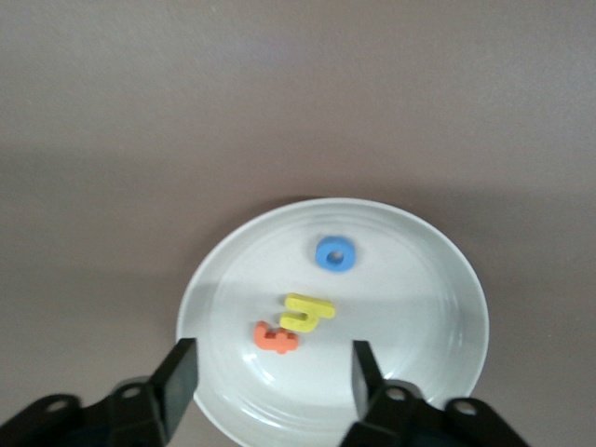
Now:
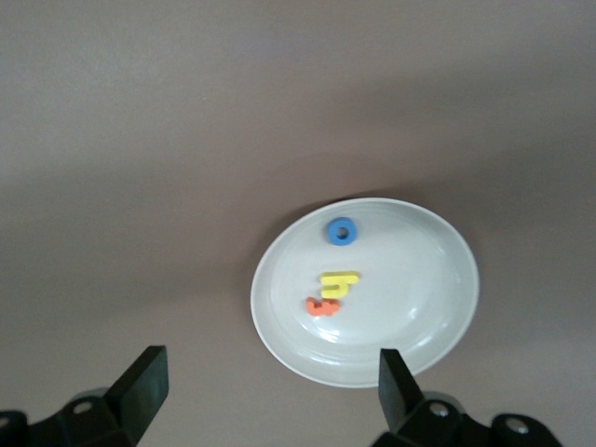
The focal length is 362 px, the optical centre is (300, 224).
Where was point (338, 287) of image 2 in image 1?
[305, 317]
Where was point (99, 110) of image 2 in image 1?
out of view
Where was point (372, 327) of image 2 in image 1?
[332, 384]
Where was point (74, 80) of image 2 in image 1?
out of view
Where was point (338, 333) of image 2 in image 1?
[286, 382]
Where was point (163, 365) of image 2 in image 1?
on the gripper
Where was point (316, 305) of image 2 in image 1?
[268, 335]
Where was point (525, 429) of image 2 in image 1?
on the gripper
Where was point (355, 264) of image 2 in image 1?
[336, 291]
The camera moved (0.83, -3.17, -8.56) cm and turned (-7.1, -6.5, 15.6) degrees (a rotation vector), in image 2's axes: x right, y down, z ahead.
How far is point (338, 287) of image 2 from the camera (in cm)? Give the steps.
Match in image 1: (305, 317)
Lens distortion: small
Without the rotation = (305, 317) rotated by (7.1, 6.5, -15.6) degrees = (364, 261)
Parallax in x = 364 - 338 = 26 px
Pixels from centre = 364 - 300 = 64 px
Depth = (focal length * move right - pixels from centre * move ahead) / parallax = (362 * 0.83 - 64 * (-8.56)) / 26 = (300.46 - (-547.84)) / 26 = 848.3 / 26 = 32.6 cm
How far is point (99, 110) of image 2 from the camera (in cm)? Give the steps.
Match in image 1: out of view, so can't triangulate
Depth by eye: about 27.6 cm
